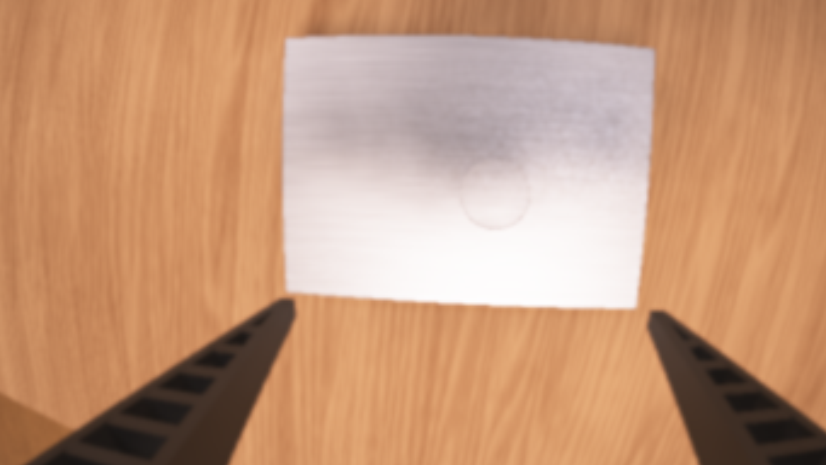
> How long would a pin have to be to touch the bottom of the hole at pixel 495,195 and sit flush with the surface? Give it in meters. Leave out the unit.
0.003
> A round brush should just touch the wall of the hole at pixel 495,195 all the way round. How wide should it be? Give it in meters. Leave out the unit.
0.026
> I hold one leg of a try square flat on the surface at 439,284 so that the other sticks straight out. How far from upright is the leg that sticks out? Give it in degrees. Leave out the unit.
0
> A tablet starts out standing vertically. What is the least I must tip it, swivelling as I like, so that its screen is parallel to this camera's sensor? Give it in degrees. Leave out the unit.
76
